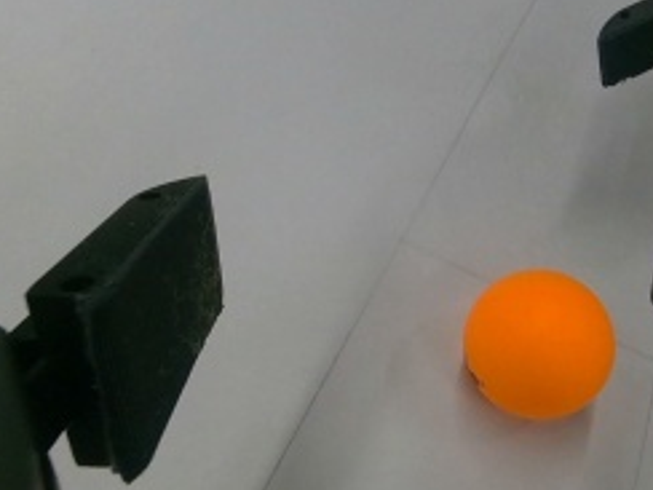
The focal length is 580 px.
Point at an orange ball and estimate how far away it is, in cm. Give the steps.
Pixel: (536, 328)
Opposite edges: (464, 345), (614, 345)
Span in the image = 614 - 464 = 150 px
Actual span: about 3.8 cm
Distance = focal length * actual span / span in the image = 580 * 3.8 / 150 = 14.7 cm
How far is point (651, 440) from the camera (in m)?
0.172
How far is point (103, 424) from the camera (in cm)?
7.3
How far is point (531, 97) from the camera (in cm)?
24.7
